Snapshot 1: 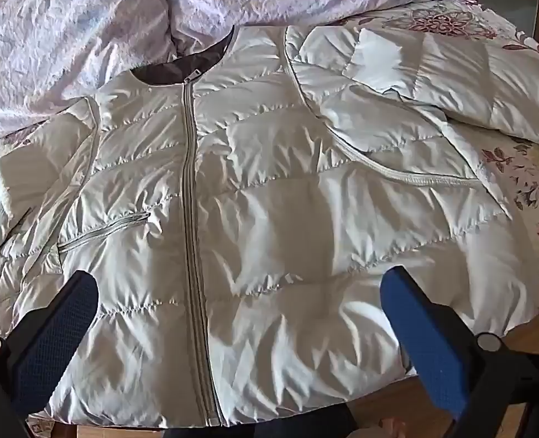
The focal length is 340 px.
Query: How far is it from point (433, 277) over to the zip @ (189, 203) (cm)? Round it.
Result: The zip @ (189, 203) lies at a distance from point (433, 277) of about 21 centimetres.
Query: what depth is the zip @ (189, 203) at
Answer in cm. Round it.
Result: The image puts the zip @ (189, 203) at a depth of 30 centimetres.
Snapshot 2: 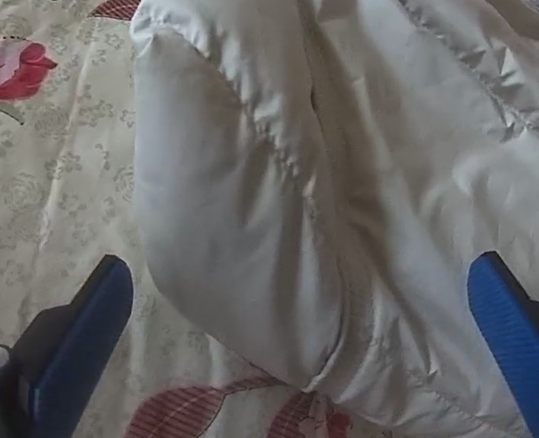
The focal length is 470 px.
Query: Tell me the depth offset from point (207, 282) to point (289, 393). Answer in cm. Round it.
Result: How much farther point (289, 393) is than point (207, 282) from the camera: 4 centimetres.
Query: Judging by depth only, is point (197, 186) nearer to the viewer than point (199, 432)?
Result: yes
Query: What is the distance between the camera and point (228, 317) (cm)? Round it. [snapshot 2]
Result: Measured from the camera, point (228, 317) is 12 centimetres away.
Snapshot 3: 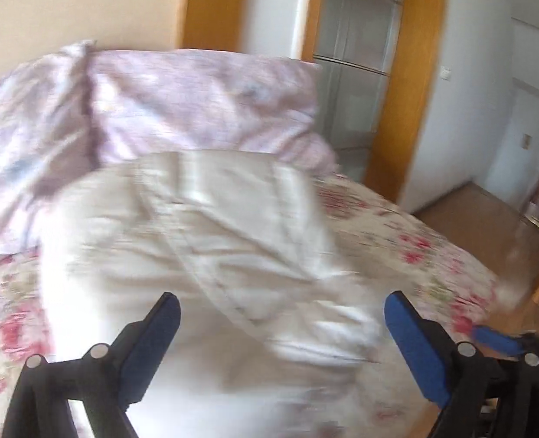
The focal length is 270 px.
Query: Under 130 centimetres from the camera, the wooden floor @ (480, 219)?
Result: no
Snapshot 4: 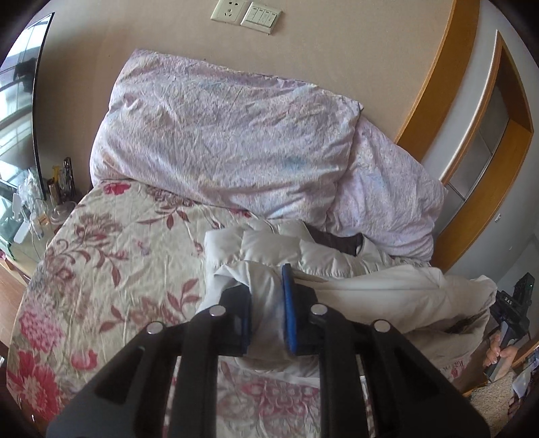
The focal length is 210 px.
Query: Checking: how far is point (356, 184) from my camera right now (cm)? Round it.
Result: Judging by eye, point (356, 184) is 52 centimetres from the camera.
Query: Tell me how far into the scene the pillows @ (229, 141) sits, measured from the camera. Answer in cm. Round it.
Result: The distance from the camera to the pillows @ (229, 141) is 42 centimetres.
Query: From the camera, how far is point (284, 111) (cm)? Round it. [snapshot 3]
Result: The distance between the lens and point (284, 111) is 59 centimetres.
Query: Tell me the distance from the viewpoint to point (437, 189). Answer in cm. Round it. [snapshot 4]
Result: The distance between the lens and point (437, 189) is 58 centimetres.
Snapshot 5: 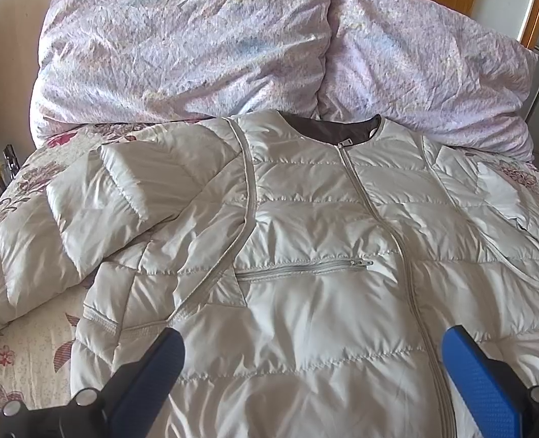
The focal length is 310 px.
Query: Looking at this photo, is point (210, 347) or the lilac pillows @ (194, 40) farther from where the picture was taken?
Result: Between point (210, 347) and the lilac pillows @ (194, 40), the one lying at greater depth is the lilac pillows @ (194, 40).
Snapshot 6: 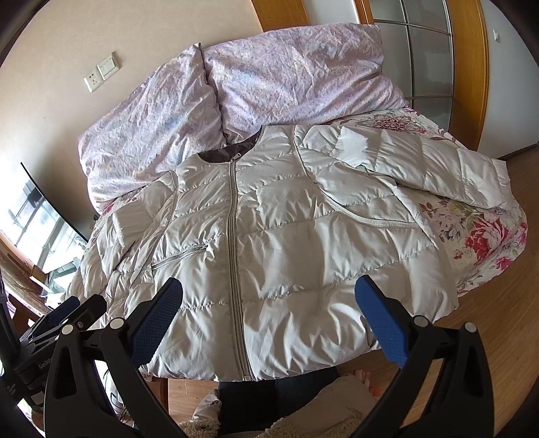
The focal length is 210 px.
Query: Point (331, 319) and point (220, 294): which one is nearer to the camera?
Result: Depth-wise, of point (331, 319) and point (220, 294), the nearer is point (331, 319).
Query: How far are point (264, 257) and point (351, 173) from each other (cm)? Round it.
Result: The distance from point (264, 257) to point (351, 173) is 19 centimetres.
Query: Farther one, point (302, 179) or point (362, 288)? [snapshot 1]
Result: Between point (302, 179) and point (362, 288), the more distant from the lens is point (302, 179).
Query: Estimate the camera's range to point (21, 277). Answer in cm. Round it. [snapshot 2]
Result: Relative to the camera, point (21, 277) sits at a depth of 13 centimetres.
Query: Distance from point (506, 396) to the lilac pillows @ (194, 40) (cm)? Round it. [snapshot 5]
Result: distance from the lilac pillows @ (194, 40) to point (506, 396) is roughly 63 centimetres
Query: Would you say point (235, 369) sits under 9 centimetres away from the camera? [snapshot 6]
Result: no
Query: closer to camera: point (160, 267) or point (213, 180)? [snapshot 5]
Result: Of point (160, 267) and point (213, 180), nearest the camera position is point (160, 267).
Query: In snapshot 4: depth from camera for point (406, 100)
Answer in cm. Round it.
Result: Relative to the camera, point (406, 100) sits at a depth of 48 centimetres.
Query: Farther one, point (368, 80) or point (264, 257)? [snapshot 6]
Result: Out of point (368, 80) and point (264, 257), the one further from the camera is point (368, 80).
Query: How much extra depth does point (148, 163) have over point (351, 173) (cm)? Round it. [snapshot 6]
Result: Along the viewing axis, point (148, 163) lies beyond point (351, 173) by 25 centimetres.
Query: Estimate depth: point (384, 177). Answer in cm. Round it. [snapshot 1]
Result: Point (384, 177) lies at roughly 28 centimetres from the camera.
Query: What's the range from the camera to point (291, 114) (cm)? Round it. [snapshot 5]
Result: Looking through the camera, point (291, 114) is about 53 centimetres away.
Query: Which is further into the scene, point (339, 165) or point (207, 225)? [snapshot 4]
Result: Comparing point (207, 225) and point (339, 165), the more distant object is point (339, 165).
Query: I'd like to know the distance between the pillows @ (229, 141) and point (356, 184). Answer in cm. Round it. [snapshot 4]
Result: The straight-line distance between the pillows @ (229, 141) and point (356, 184) is 35 centimetres.
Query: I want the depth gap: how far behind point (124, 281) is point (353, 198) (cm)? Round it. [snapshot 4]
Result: With point (124, 281) set to zero depth, point (353, 198) sits at 28 centimetres.
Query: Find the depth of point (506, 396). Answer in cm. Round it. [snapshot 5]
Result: Seen from the camera, point (506, 396) lies at a depth of 5 centimetres.
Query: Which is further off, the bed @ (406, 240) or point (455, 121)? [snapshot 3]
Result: Seen from the camera, of the bed @ (406, 240) and point (455, 121) the further one is point (455, 121).
